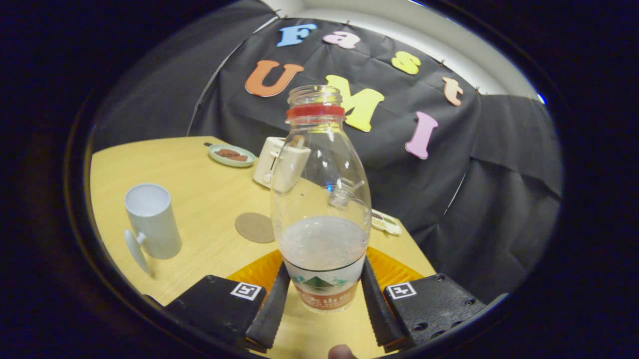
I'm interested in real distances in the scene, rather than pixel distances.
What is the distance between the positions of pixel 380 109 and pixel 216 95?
104.0cm

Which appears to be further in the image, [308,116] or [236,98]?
[236,98]

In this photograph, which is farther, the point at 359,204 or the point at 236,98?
the point at 236,98

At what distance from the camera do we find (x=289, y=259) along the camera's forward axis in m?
0.09

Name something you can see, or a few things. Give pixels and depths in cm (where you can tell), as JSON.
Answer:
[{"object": "white toaster", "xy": [279, 161]}, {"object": "clear plastic bottle", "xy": [321, 209]}, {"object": "wooden table", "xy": [200, 189], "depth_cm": 31.4}, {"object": "white mug", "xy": [151, 222]}, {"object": "round brown coaster", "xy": [255, 227], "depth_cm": 28.4}, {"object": "orange plate", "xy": [260, 272], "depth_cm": 9.3}]

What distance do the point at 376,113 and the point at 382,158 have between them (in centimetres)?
26.9

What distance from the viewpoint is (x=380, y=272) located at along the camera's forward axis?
0.09 meters

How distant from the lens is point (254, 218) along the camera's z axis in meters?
0.31

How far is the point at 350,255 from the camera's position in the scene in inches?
3.52

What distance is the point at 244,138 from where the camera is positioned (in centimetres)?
79.4

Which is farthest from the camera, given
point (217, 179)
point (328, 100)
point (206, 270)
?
point (217, 179)

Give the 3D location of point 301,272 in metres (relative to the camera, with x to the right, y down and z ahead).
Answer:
(-0.015, 0.064, 0.091)

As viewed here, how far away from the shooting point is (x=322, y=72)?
0.71 m

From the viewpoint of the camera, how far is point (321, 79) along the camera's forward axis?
716mm

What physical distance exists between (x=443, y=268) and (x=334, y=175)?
1.02m

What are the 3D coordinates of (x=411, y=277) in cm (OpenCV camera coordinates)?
(5.7, 6.9, 7.9)

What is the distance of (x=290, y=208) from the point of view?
0.281ft

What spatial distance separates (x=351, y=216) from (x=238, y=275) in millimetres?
88
